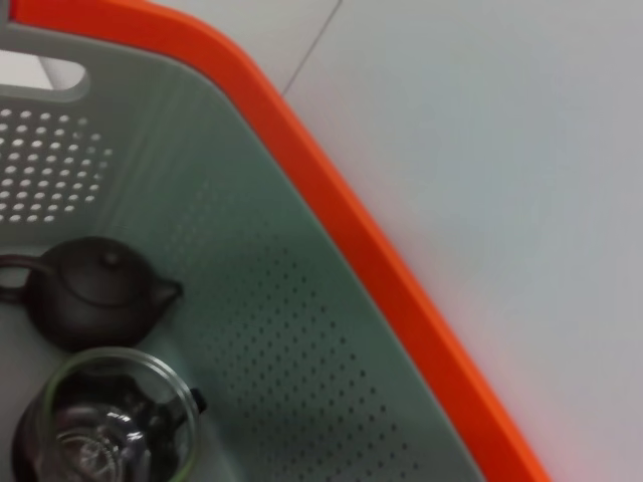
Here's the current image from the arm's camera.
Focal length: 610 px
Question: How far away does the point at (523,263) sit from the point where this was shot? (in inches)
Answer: 11.3

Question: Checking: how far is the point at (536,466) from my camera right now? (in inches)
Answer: 10.3

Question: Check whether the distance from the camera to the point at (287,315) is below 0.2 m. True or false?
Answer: False.

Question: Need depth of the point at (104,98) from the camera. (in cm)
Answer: 35.1

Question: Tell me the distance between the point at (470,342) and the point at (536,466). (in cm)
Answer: 6.6

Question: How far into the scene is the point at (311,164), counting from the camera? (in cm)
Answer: 32.4

